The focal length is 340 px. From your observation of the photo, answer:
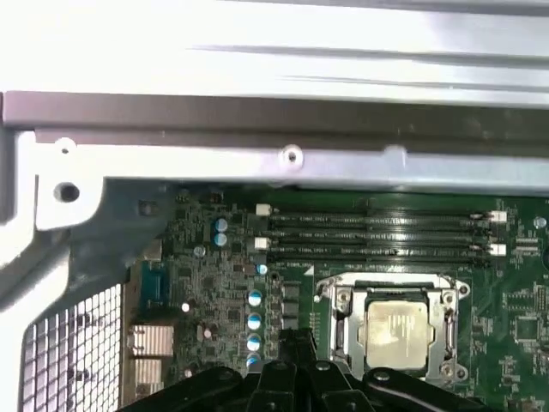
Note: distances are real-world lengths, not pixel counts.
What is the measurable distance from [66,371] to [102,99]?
0.384 feet

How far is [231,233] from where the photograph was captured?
22.2cm

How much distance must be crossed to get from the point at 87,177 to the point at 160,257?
128 millimetres

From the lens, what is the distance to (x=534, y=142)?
0.07 meters

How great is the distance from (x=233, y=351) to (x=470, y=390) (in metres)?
0.16

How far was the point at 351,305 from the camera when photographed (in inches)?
8.57

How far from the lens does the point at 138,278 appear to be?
20.2 centimetres

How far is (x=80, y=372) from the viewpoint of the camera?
0.15 meters

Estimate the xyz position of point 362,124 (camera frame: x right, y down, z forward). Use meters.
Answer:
(0.020, -0.019, 0.075)

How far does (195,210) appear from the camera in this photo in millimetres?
222

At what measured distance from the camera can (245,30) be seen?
0.24 m

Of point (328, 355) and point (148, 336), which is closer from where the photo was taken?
point (148, 336)

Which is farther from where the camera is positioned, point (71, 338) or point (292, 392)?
point (71, 338)

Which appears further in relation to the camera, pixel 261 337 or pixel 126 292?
pixel 261 337

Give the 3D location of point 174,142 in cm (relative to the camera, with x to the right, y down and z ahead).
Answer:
(-2.1, -1.5, 7.4)

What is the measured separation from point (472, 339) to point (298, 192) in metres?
0.15

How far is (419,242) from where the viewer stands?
0.22 metres

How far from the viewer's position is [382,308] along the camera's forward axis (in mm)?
216

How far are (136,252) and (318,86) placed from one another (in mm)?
175

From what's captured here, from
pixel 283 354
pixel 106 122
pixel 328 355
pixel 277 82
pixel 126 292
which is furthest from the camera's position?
pixel 277 82

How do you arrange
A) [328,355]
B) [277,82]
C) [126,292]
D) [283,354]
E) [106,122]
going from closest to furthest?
[106,122]
[283,354]
[126,292]
[328,355]
[277,82]

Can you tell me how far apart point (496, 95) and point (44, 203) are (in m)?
0.30

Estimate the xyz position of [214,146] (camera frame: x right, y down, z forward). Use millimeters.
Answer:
(-13, -14, 75)
